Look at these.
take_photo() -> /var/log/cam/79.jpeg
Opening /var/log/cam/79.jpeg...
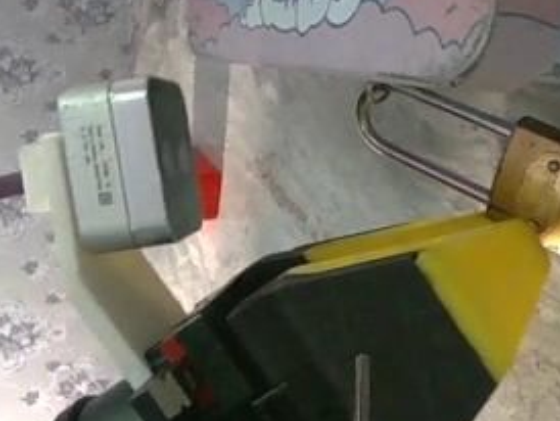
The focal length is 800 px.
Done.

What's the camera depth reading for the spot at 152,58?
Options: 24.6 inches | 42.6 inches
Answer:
24.6 inches
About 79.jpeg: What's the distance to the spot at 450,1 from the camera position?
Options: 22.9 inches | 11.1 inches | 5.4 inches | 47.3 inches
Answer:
5.4 inches
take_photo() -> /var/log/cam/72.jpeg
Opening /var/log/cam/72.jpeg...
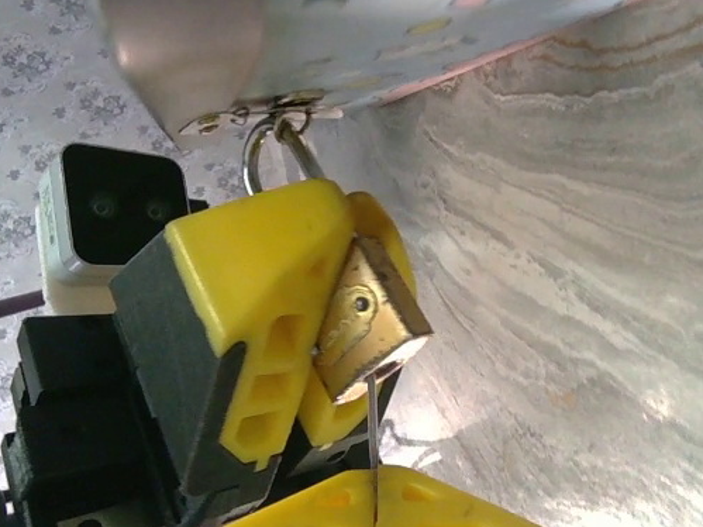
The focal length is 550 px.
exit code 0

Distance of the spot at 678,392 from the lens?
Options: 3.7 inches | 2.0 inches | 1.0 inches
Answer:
3.7 inches
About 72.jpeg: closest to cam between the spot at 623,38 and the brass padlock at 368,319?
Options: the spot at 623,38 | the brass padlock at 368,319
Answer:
the spot at 623,38
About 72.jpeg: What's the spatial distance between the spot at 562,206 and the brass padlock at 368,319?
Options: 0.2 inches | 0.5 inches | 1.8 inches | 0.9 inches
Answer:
1.8 inches
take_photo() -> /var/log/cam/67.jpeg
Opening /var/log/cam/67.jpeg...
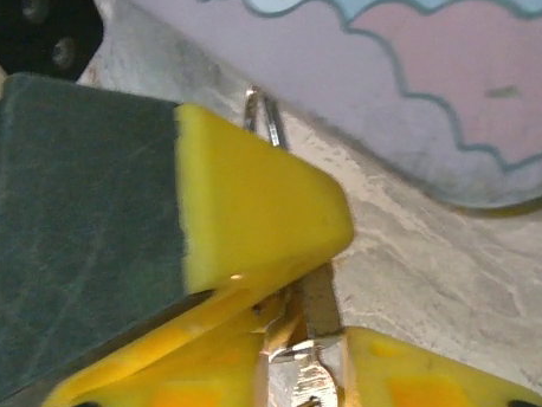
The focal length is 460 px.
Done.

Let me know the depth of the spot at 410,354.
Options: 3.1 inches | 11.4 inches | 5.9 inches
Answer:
3.1 inches
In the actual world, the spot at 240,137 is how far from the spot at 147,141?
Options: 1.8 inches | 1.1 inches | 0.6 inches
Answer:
0.6 inches
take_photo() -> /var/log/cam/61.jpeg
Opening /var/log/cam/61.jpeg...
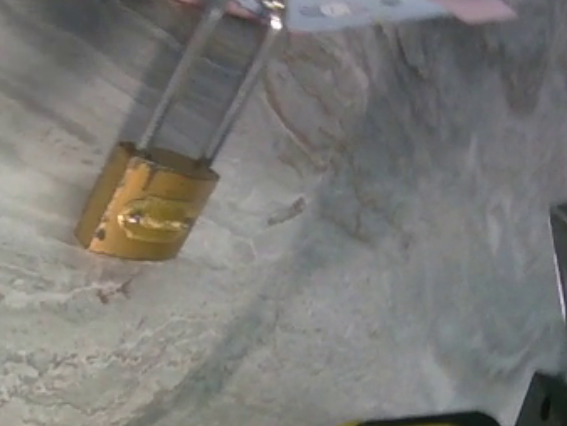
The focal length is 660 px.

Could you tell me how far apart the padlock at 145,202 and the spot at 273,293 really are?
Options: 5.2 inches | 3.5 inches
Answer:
3.5 inches
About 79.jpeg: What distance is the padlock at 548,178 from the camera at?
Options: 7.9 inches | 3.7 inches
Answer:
7.9 inches
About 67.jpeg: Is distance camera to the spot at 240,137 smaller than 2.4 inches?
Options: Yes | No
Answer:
No
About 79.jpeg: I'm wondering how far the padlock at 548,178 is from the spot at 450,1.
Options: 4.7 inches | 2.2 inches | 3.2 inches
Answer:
3.2 inches
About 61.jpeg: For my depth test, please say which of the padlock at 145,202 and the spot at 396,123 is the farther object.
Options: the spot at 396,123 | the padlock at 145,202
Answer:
the spot at 396,123
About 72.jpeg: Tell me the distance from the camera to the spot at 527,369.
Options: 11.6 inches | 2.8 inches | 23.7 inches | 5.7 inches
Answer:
5.7 inches
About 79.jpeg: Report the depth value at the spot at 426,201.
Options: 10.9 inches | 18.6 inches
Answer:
10.9 inches
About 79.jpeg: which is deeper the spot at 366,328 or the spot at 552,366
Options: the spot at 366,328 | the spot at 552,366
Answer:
the spot at 552,366
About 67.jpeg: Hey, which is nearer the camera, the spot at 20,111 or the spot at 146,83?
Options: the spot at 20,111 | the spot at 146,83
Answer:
the spot at 20,111
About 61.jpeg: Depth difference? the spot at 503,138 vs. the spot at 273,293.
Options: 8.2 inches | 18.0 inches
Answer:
8.2 inches
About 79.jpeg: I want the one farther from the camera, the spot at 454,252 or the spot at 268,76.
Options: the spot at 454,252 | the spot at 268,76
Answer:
the spot at 268,76
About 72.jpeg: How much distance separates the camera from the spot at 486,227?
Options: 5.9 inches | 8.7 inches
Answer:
5.9 inches
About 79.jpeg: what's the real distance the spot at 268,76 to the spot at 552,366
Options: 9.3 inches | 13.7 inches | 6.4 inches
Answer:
9.3 inches
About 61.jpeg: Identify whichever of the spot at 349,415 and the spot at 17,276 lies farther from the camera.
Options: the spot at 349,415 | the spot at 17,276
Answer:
the spot at 349,415
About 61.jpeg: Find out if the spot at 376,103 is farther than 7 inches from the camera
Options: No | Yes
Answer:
Yes
